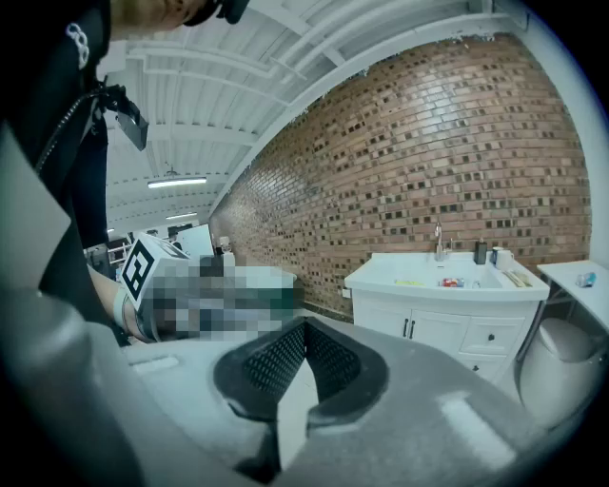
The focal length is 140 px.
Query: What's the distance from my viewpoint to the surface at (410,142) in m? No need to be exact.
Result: Somewhere near 0.7 m.
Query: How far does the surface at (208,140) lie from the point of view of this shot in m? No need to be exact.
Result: Its depth is about 1.6 m.
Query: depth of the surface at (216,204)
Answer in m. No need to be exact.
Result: The surface at (216,204) sits about 4.3 m away.
